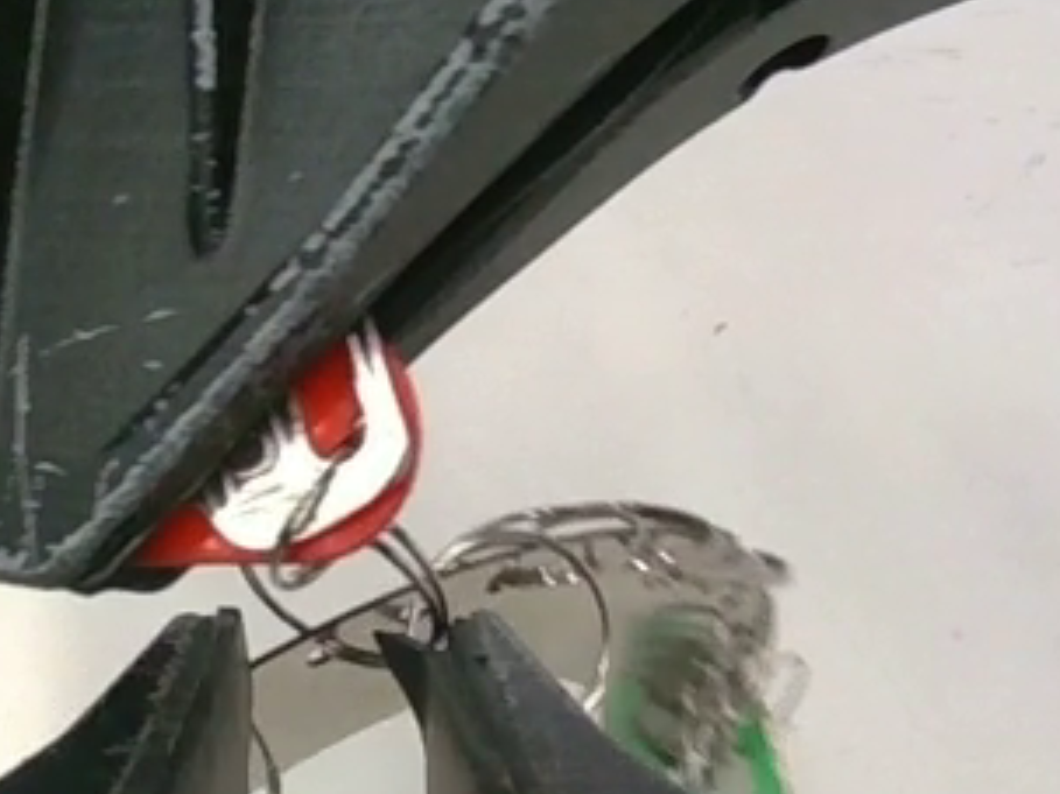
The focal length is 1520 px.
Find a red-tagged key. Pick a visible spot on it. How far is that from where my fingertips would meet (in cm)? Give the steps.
Where the fingertips would meet: pixel (336, 649), depth ≈ 14.9 cm
Red-tagged key: pixel (295, 477), depth ≈ 13.0 cm
Ahead = object depth - fingertip depth = 13.0 - 14.9 = -1.9 cm
Right of the fingertips ≈ -0.3 cm
Down from the fingertips ≈ -1.7 cm
Total distance = sqrt(ahead^2 + right^2 + down^2) = sqrt((-1.9)^2 + (-0.3)^2 + (-1.7)^2) = 2.6 cm
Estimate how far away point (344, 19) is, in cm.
12.0
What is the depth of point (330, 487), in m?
0.130
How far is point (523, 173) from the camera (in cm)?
12.6
